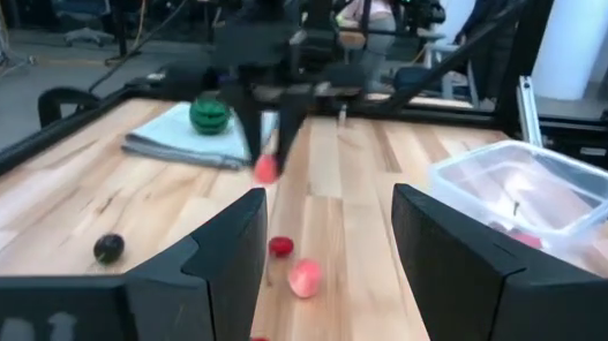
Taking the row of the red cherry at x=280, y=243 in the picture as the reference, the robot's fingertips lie above it.
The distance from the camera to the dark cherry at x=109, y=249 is 31 cm.
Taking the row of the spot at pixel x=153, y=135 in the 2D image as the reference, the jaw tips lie below it.
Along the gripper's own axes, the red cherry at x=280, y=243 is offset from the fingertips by 2 cm to the left, 15 cm down and 19 cm forward.
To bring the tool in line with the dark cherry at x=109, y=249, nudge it left.
